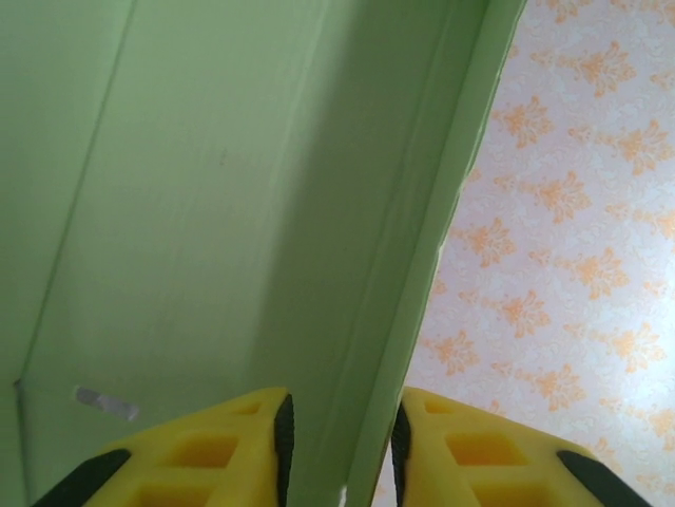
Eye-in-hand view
Q1. If you measured straight from point <650, 435> to point <49, 302> with a ruler, what would you get? Round it.
A1. 59cm

Q2. what is distance of point <650, 435> to the camera
Round it.
A2. 46cm

Q3. point <208, 117> or point <497, 229> nearer to camera
A3. Point <208, 117>

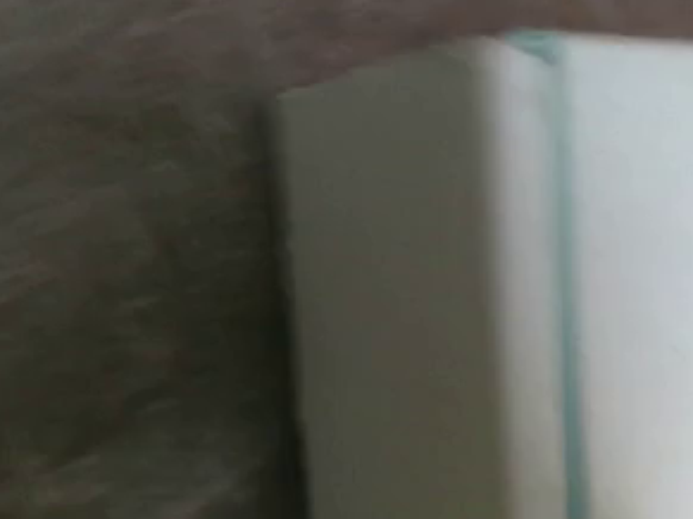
Q4. If you measured straight from point <344, 282> to point <179, 77> with a ruler, what would you get? Round it.
A4. 3cm

Q5. what is distance of point <382, 391> to the camera
Round it.
A5. 10cm

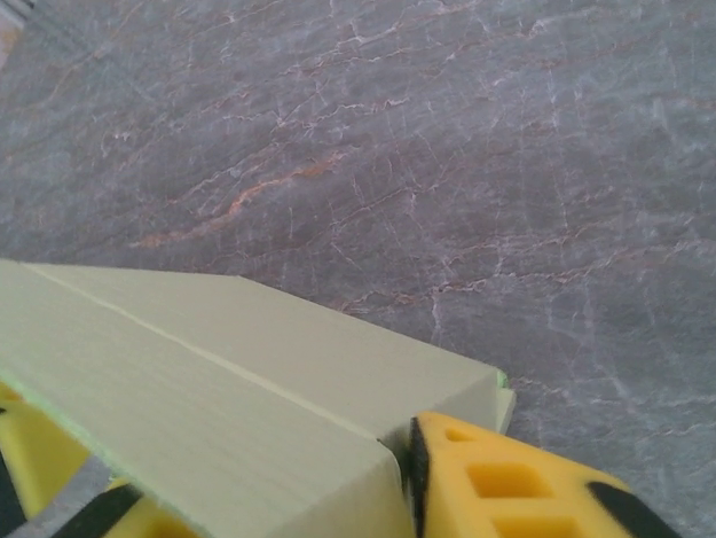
Q6. If you measured straight from point <682, 277> to point <550, 182> with a ruler, what would you get? Round it.
A6. 7cm

Q7. what is distance of point <130, 117> to the camera
Round it.
A7. 40cm

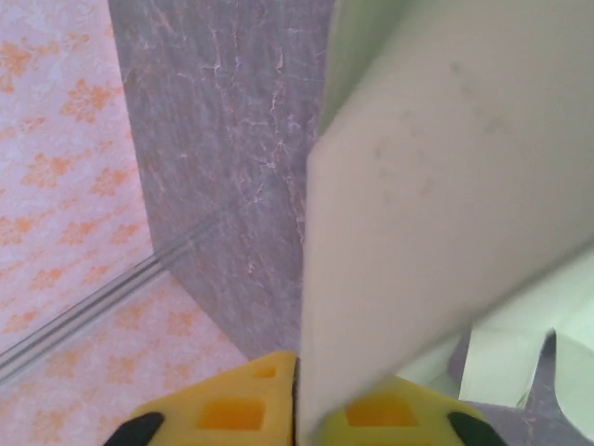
Q8. If you measured straight from point <71, 215> to point <189, 353> with a ruler, what would you get? Round it.
A8. 34cm

Q9. what is distance of point <189, 353> to the camera
Round it.
A9. 74cm

